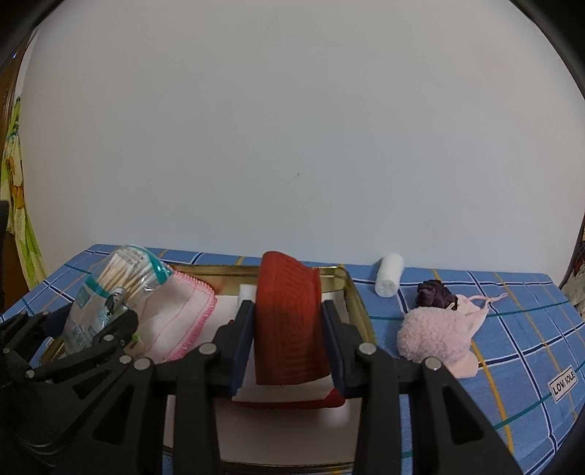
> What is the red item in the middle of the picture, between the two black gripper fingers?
A rolled or folded red cloth
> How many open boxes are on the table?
One
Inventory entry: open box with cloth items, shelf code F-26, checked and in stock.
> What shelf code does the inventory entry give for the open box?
F-26
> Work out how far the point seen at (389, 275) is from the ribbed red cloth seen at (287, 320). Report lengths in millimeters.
205
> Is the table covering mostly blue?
Yes, the table covering is mostly blue.
